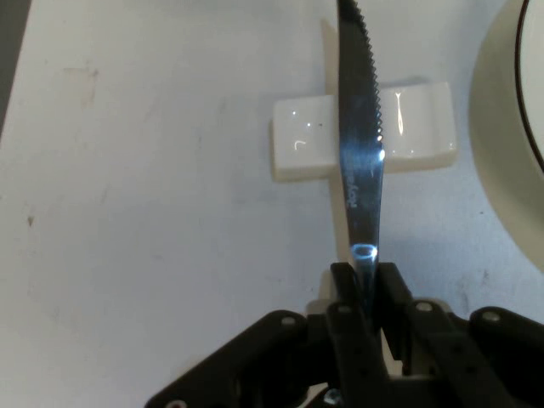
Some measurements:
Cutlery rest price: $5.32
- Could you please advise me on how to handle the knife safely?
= Please hold it by the handle and keep the cutting edge away from people.
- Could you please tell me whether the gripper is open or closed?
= Closed, holding something
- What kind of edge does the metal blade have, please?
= A serrated edge
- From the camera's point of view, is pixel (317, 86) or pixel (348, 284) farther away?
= pixel (317, 86)
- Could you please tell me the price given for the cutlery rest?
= The price given for the cutlery rest is $5.32.
